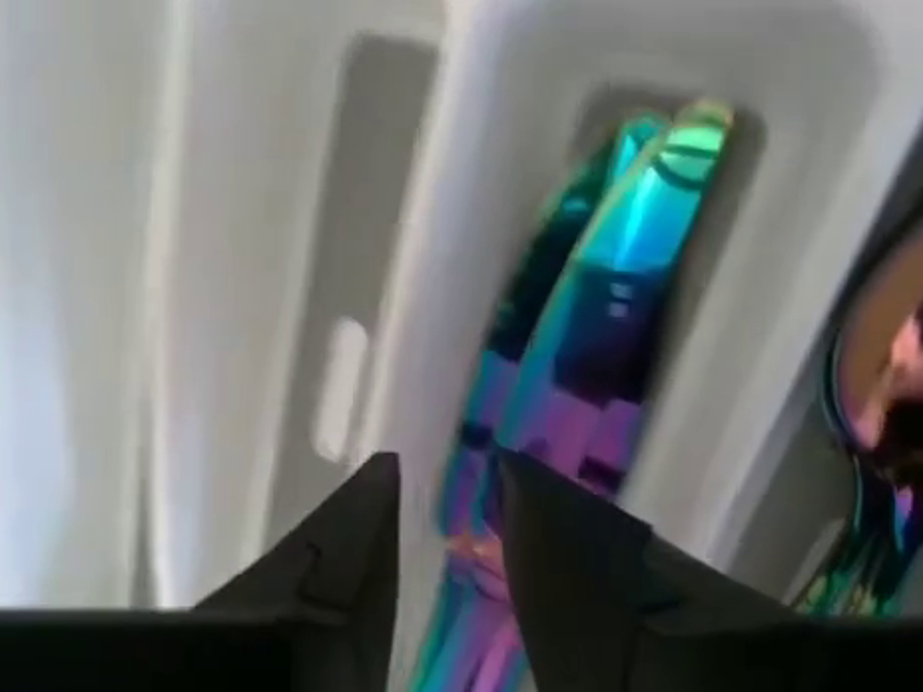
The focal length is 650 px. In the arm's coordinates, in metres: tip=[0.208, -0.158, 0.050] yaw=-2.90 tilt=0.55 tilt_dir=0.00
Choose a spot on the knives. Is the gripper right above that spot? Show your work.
Knives: at (597, 342)
Going straight down, the gripper lands at: (510, 427)
Offset right in the image ~ 0.015 m
Offset up in the image ~ 0.018 m
Image right, in the arm's axes = (cos(yaw), sin(yaw)) = (cos(-2.90), sin(-2.90)) = (-0.971, -0.239)
Image up, in the arm's axes = (-sin(yaw), cos(yaw)) = (0.239, -0.971)
Move = offset right * image right + offset up * image up = 0.015 * (-0.971, -0.239) + 0.018 * (0.239, -0.971) = (-0.010, -0.021) m
Goal = tip + move = (0.208, -0.158) + (-0.010, -0.021) = (0.198, -0.179) m
Distance to move = sqrt((-0.010)**2 + (-0.021)**2) = 0.023 m
Lined up (within 0.02 m)? 0.023 >= 0.02, so no
